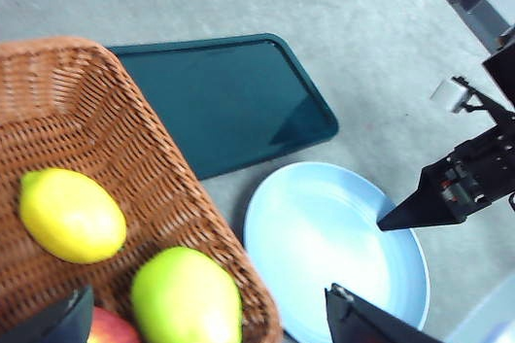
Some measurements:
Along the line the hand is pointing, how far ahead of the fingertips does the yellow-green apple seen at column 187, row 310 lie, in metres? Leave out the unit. 0.117
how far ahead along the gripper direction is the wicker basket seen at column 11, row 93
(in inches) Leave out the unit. 9.7
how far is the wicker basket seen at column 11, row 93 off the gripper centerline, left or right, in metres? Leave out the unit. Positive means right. -0.159
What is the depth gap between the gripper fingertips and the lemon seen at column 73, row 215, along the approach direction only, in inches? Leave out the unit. 6.1
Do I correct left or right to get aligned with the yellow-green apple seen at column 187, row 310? left
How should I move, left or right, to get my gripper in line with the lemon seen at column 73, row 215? left
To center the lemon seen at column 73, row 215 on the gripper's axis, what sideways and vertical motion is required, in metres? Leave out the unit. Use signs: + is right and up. -0.091, -0.033
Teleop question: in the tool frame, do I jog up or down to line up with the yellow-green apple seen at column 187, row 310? down
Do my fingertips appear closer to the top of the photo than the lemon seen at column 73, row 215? no
